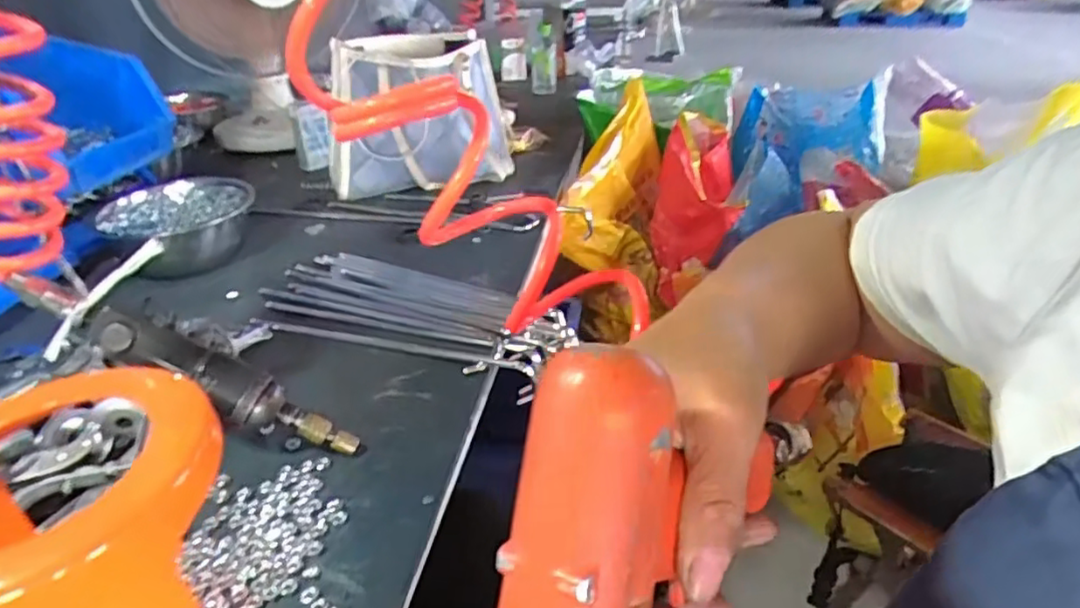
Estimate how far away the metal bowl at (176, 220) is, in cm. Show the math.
Endpoints: (99, 232), (254, 189)
Physical span ≈ 20.6 cm
Span in pixels = √((254 - 99)² + (232 - 189)²) = 161 px
Focal length ≈ 650 px
Depth = focal length · physical span / span in pixels = 650 · 20.6 / 161 = 83.2 cm
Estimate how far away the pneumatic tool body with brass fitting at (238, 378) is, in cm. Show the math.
Endpoints: (91, 319), (359, 452)
Physical span ≈ 22.2 cm
Span in pixels = √((359 - 91)² + (452 - 319)²) = 299 px
Depth = focal length · physical span / span in pixels = 650 · 22.2 / 299 = 48.3 cm
